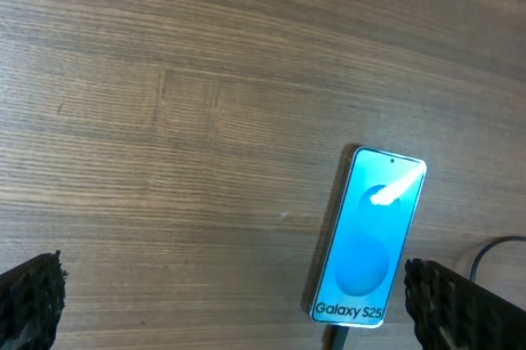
Question: Looking at this frame, how far are the fingertips from the phone at (377, 206) in inches? Digits only.
Answer: 9.1

